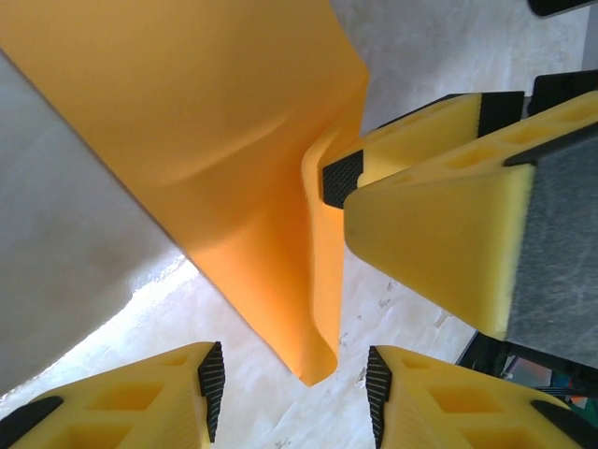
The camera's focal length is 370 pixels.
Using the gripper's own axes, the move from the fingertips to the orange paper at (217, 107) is 2.5 cm to the left, 5.6 cm up and 4.9 cm forward.
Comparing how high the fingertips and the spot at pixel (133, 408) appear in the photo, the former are higher.
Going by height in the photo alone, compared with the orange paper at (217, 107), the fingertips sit lower.
